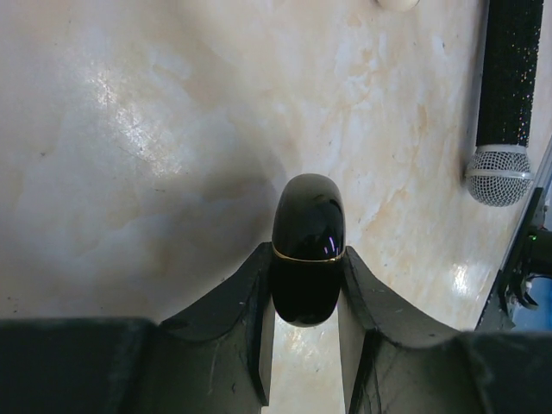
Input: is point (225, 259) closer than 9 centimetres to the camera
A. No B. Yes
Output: A
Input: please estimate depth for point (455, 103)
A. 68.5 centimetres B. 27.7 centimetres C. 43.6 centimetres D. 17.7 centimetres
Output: B
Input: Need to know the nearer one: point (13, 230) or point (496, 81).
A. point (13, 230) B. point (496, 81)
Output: A
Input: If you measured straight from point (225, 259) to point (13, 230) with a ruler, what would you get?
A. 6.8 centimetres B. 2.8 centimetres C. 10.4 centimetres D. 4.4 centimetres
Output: A
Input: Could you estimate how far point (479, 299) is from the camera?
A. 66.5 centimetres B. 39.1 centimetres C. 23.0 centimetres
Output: B
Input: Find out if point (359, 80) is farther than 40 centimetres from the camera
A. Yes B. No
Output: B
